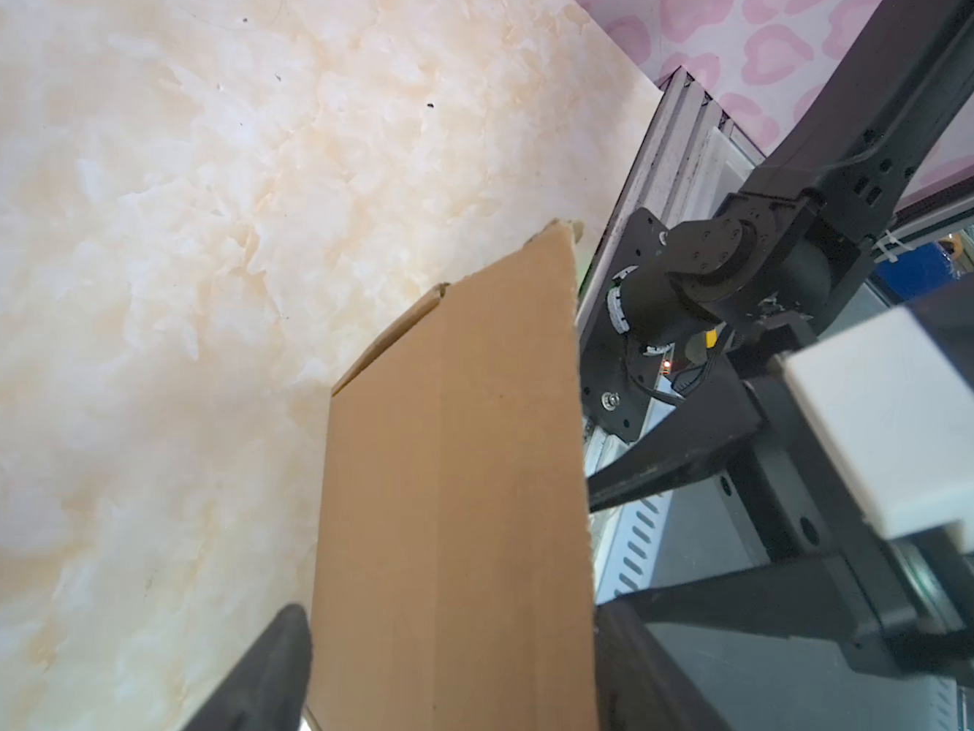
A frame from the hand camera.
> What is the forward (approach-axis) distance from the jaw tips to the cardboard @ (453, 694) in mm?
about 6 mm
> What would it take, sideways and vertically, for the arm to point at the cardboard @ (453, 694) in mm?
left by 0 mm / down by 30 mm
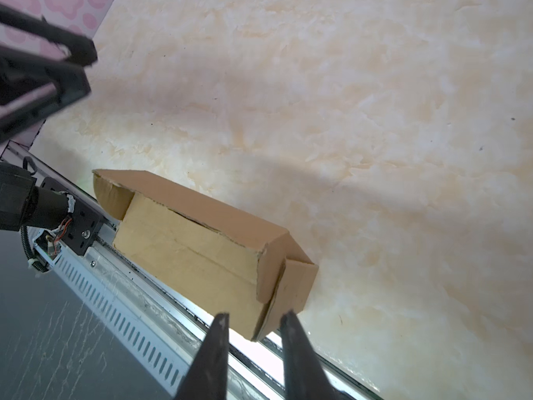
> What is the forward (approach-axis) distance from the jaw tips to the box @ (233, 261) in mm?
about 78 mm
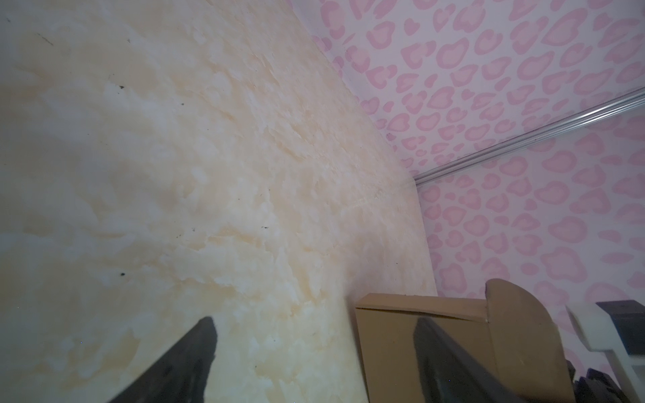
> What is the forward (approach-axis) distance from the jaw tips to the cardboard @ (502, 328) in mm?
about 66 mm
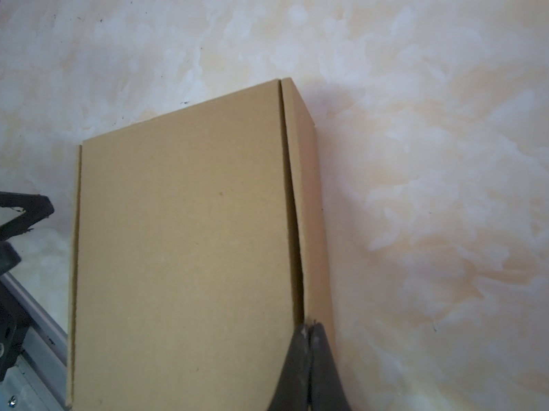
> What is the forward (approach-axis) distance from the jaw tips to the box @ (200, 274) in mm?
about 26 mm
